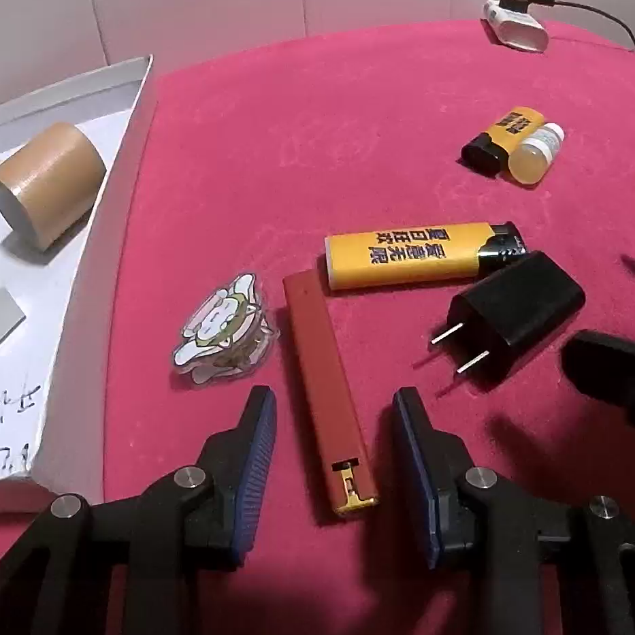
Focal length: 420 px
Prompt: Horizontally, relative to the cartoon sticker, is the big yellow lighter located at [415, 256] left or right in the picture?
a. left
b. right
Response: b

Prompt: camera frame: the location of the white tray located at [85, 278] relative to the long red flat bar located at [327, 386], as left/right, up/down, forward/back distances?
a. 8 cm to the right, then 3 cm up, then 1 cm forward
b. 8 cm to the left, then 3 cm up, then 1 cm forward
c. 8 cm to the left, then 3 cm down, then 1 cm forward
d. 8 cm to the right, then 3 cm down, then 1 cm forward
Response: b

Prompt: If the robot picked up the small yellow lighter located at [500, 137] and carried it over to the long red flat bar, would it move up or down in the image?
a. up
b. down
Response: b

